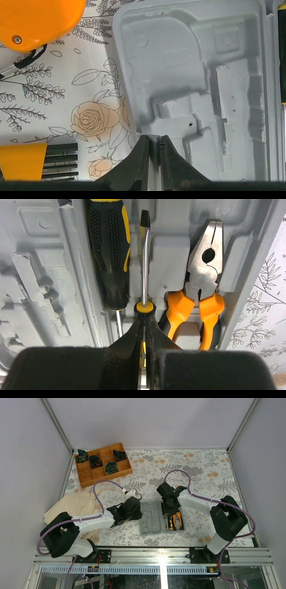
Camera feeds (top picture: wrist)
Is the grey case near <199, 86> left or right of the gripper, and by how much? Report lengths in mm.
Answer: For the grey case near <199, 86>: 37 millimeters right.
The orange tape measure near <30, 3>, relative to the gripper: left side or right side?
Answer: It's left for the orange tape measure near <30, 3>.
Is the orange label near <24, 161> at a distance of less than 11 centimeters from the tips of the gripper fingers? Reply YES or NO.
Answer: YES.
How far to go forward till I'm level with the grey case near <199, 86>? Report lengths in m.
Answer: Estimated 0.055 meters.
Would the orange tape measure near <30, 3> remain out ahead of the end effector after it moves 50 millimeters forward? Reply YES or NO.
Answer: NO.
